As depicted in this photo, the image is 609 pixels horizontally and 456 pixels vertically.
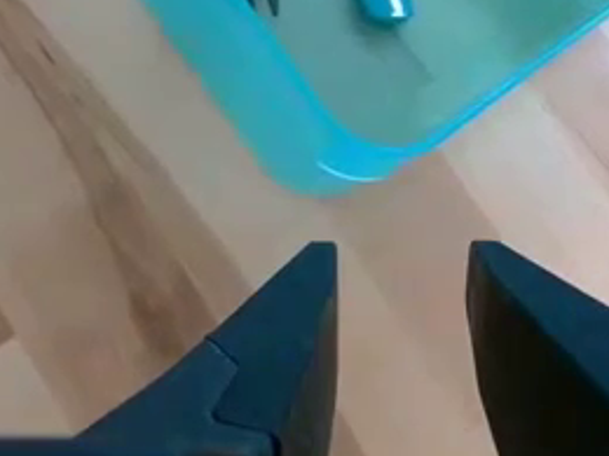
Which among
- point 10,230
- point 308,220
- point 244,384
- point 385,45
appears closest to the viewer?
point 244,384

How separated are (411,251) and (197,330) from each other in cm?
6.7

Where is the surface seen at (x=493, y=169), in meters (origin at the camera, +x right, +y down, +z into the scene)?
(0.061, -0.019, 0.243)

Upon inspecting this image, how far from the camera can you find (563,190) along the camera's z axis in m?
0.25

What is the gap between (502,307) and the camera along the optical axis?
0.09m

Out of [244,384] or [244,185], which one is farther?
[244,185]

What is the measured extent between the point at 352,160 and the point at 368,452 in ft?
0.28

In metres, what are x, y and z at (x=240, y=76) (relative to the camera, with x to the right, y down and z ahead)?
(-0.016, -0.038, 0.191)

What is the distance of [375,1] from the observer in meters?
0.24

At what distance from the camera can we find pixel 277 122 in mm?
190

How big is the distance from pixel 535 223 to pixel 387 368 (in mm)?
69

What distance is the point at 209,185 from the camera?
21.9cm

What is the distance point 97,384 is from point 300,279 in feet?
0.41

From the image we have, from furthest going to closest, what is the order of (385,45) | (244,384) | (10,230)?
1. (385,45)
2. (10,230)
3. (244,384)

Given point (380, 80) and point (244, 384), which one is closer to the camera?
point (244, 384)

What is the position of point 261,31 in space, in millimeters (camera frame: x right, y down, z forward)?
(-9, -42, 162)

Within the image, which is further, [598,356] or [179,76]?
[179,76]

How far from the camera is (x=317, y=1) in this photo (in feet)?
0.80

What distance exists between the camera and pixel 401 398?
217 millimetres

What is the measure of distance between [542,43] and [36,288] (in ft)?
0.60

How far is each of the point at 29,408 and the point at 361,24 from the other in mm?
148

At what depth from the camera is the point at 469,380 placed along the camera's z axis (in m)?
0.22

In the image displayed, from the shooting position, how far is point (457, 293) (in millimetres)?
230
